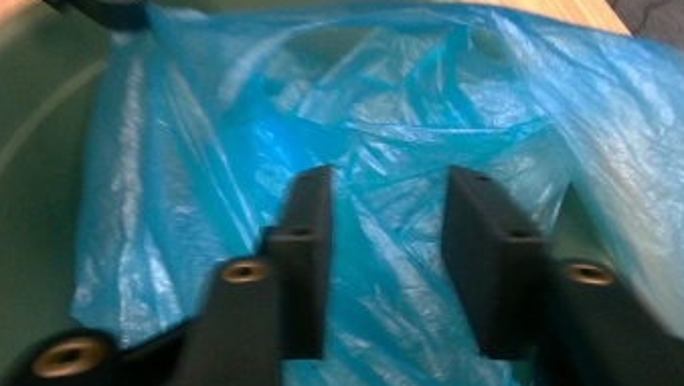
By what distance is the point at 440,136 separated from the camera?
0.491 ft

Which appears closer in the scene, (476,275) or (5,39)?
(476,275)

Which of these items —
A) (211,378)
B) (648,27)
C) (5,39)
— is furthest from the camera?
(648,27)

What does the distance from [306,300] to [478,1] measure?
1.440ft

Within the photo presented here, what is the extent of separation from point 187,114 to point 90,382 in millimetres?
109

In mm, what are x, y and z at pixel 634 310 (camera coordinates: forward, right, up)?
(60, 40, -16)

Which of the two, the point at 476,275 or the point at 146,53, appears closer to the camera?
the point at 476,275

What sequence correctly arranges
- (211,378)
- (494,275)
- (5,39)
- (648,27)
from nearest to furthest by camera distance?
(211,378), (494,275), (5,39), (648,27)

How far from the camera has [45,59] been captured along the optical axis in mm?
157

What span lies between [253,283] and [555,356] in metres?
0.046

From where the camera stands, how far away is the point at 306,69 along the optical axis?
156 mm

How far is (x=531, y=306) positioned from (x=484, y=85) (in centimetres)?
10.3

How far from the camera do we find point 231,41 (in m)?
0.146

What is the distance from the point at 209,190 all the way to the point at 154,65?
0.158 ft

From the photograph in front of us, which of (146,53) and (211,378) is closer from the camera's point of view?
(211,378)

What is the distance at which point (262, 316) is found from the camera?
5.9 centimetres

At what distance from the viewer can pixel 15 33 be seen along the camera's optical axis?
5.72 inches

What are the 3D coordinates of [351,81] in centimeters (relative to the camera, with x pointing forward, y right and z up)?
(15.4, 0.3, 3.9)

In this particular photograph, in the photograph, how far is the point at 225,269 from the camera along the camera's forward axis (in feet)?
0.224

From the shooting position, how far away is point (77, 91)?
171 millimetres

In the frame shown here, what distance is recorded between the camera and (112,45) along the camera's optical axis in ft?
0.535

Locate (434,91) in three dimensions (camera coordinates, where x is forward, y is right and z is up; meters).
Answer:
(0.155, 0.033, 0.036)

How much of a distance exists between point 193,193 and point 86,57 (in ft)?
0.250
